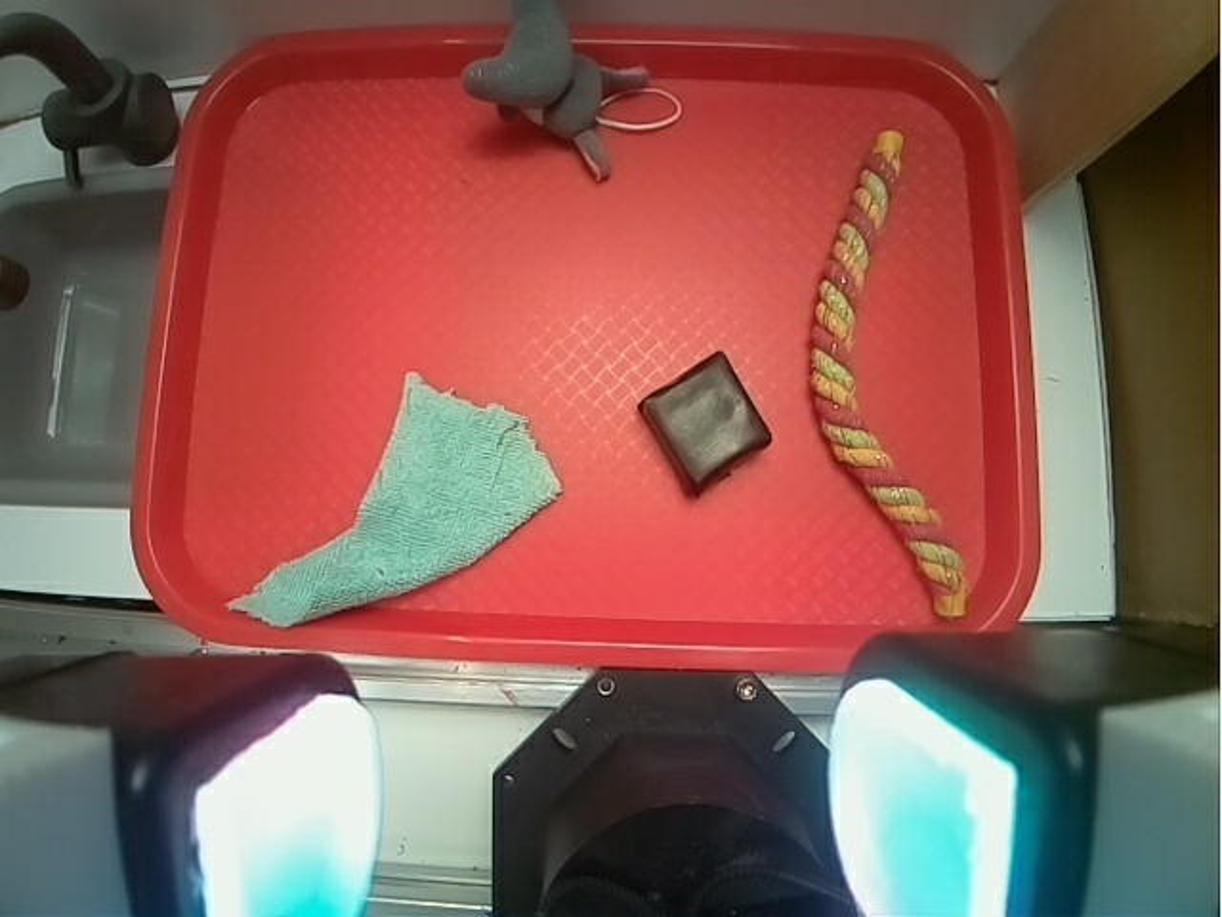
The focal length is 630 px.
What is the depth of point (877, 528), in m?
0.28
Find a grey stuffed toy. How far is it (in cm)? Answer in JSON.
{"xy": [541, 75], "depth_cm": 25.5}
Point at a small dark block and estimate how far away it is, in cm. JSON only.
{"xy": [703, 421], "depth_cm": 26.3}
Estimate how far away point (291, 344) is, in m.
0.29
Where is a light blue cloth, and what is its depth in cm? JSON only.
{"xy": [421, 503], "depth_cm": 27.5}
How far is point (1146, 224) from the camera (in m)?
0.26
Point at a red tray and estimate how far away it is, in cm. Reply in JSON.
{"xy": [571, 631], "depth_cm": 27.0}
